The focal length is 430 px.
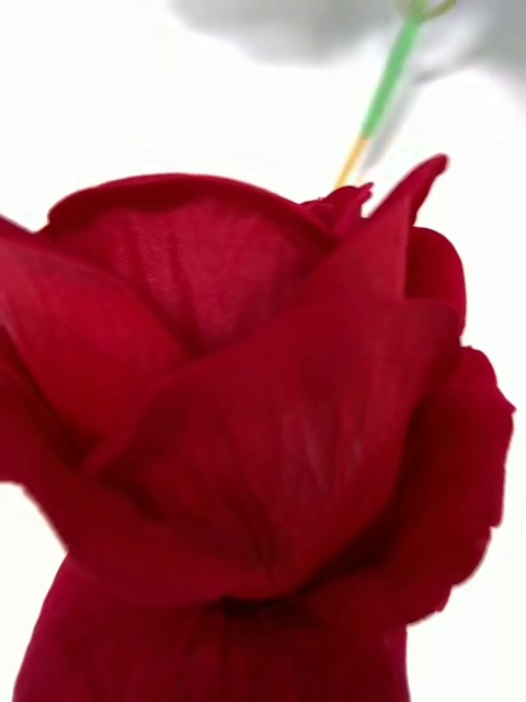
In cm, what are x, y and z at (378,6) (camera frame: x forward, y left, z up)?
(12.8, -3.6, 10.4)

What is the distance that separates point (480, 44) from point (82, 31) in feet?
0.400

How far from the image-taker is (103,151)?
0.451ft

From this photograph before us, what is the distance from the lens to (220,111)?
13.5 centimetres

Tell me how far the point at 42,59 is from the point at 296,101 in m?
0.080

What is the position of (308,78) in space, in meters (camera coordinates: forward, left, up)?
(0.133, -0.015, 0.085)

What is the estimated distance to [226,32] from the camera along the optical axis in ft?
0.427

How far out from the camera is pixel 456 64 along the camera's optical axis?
13.2 centimetres

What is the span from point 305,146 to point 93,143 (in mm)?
68

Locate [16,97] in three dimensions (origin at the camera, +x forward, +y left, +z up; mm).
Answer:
(134, 77, 80)

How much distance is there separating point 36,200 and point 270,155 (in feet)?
0.256

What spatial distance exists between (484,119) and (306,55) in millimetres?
60

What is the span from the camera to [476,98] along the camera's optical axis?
13.4 centimetres

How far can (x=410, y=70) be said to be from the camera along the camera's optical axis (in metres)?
0.132

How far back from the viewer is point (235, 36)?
13.0cm

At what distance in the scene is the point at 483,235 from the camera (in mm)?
142

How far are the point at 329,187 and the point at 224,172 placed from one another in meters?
0.034

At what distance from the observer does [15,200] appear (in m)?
0.141
